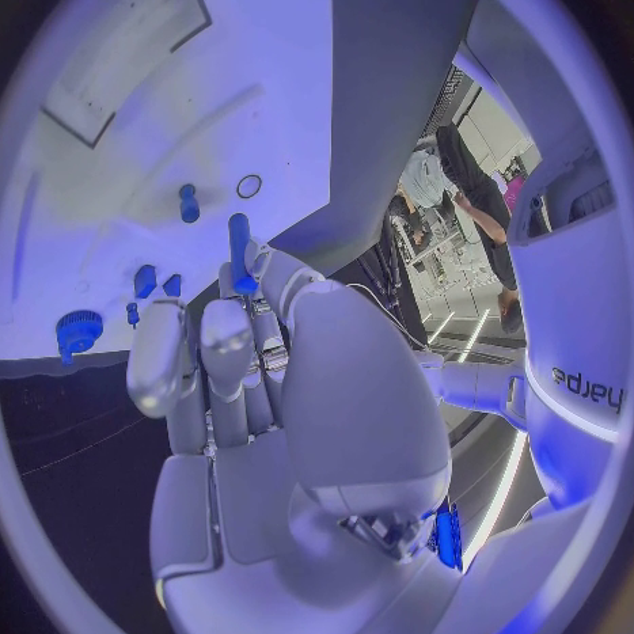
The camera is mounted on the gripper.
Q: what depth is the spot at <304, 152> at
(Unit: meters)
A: 0.138 meters
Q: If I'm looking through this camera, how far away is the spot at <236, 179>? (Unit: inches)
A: 4.8 inches
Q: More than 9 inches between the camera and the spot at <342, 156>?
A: nope
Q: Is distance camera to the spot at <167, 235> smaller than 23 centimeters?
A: yep
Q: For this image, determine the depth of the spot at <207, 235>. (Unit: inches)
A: 5.9 inches
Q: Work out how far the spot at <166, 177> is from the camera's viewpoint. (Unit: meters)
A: 0.080 meters
